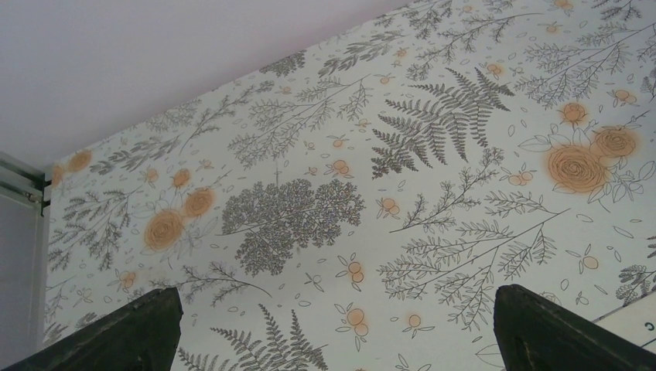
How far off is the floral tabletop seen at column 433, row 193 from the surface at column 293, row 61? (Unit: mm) 226
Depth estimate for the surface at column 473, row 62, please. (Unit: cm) 33.8
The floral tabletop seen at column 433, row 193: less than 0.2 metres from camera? nope
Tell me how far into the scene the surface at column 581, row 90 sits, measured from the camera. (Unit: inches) 11.8
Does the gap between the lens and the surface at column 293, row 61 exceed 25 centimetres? yep
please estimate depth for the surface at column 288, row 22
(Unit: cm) 37.9
